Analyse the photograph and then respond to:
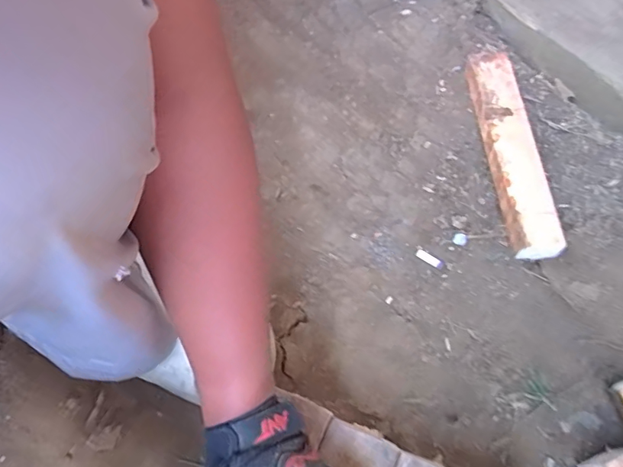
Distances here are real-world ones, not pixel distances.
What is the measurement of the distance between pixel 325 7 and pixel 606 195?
42.0cm

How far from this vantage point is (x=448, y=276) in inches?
21.11

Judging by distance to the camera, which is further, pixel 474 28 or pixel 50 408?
pixel 474 28

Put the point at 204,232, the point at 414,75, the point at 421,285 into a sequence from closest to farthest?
1. the point at 204,232
2. the point at 421,285
3. the point at 414,75

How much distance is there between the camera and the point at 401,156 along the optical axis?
1.989ft

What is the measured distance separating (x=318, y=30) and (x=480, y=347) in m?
0.448

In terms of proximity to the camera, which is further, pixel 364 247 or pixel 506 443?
pixel 364 247

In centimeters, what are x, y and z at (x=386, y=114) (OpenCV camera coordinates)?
(9.5, -15.2, 62.3)

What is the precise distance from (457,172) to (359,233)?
5.86 inches

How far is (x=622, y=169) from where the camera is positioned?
1.853ft

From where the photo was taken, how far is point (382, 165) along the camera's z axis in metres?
0.595

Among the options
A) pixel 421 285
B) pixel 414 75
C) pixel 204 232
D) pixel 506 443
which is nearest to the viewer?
pixel 204 232

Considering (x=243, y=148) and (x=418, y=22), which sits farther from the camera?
(x=418, y=22)

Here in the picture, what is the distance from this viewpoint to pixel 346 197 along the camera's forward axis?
0.583 meters

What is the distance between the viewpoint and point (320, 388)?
48.8 centimetres

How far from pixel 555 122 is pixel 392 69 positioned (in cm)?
21.5

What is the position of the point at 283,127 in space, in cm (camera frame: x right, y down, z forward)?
(-3.4, -13.2, 60.8)

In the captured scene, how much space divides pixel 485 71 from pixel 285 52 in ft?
0.830

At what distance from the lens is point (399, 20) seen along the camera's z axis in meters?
0.667

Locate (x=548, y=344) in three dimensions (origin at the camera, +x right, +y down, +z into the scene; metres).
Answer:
(0.238, 0.112, 0.494)

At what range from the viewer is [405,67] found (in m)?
0.652

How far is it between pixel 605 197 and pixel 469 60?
23.8 cm

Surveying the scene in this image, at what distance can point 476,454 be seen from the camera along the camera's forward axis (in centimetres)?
45.9
